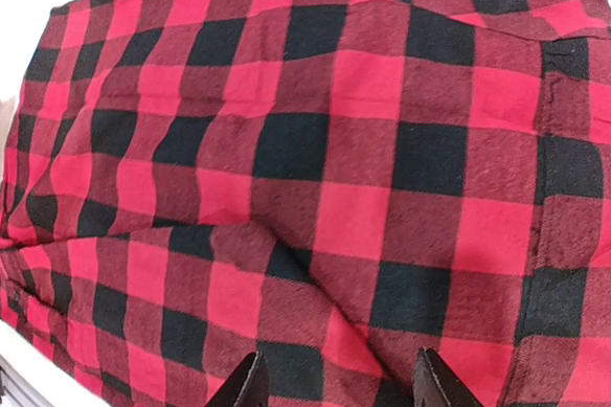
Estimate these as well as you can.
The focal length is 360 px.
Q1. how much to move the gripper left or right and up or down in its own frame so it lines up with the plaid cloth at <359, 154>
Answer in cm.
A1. Move 1.2 centimeters right and 2.0 centimeters up.

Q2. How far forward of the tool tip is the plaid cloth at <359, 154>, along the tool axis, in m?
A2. Approx. 0.123 meters.

